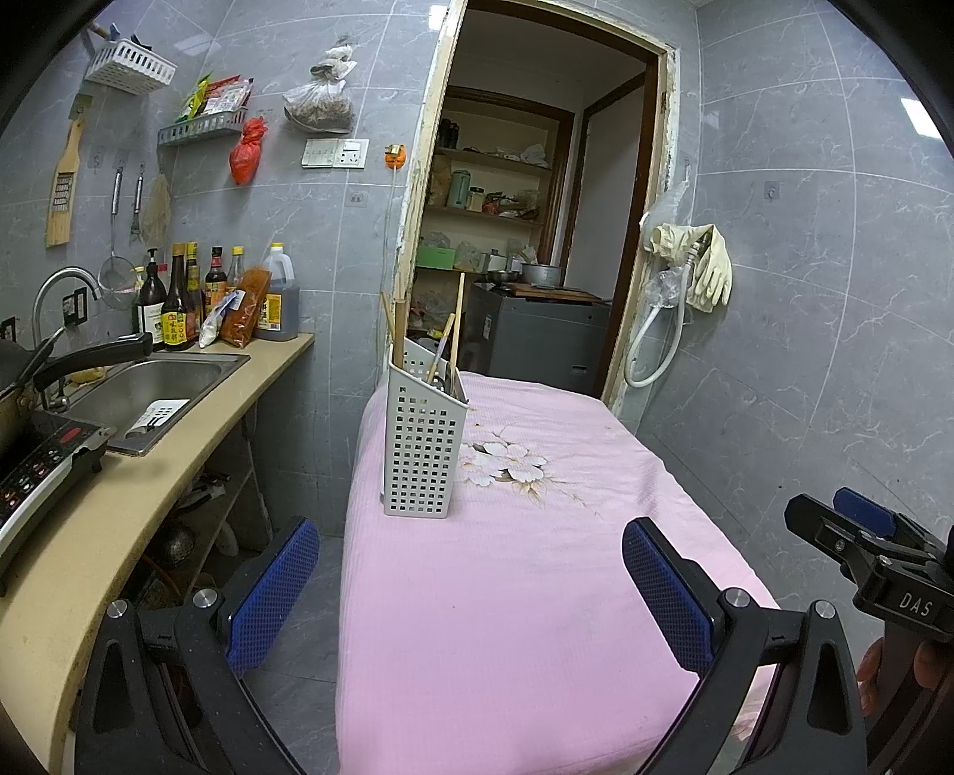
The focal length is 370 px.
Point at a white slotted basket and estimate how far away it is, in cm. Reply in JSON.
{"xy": [425, 418], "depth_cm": 33.0}
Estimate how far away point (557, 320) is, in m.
1.394
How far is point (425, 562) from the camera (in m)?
0.327
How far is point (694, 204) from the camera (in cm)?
85.7
